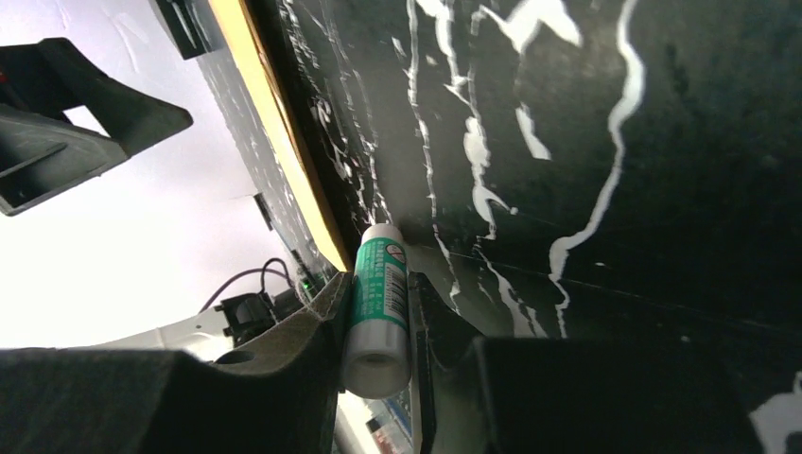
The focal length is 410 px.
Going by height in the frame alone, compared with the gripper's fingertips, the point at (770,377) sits lower.
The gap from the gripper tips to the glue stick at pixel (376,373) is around 0.04 metres.
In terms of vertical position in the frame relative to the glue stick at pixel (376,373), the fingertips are further up.
